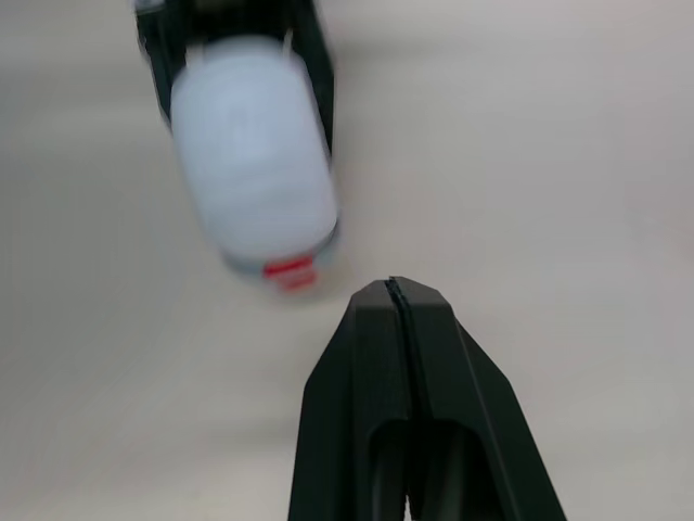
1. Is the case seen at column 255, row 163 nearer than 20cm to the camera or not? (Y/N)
Y
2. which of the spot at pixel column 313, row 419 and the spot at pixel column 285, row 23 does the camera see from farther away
spot at pixel column 285, row 23
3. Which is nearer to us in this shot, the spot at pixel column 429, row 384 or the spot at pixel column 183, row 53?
spot at pixel column 429, row 384
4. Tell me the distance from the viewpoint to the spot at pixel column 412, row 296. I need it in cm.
8
